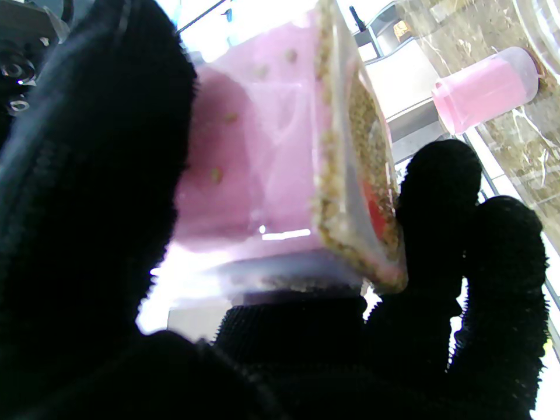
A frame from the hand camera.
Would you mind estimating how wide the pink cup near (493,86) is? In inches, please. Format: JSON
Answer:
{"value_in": 2.3}
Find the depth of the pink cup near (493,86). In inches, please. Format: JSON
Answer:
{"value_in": 12.3}
